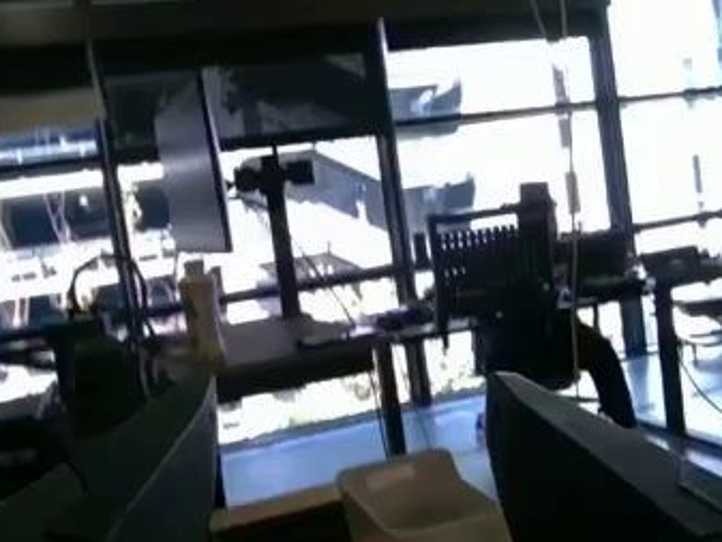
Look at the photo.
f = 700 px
Query: What's the camera depth reading for pixel (215, 24)? Use feet.
Result: Approx. 11.7ft.
Query: How far does the camera sit from pixel (549, 350)? Use feet.
Result: Approx. 10.0ft.
Query: camera-to-pixel (159, 71) minus camera-to-pixel (410, 313)? Use feet.
Result: Approx. 2.0ft.
Query: Tell me the distance from the viewpoint to pixel (298, 52). Use feet.
Result: Approx. 12.2ft.
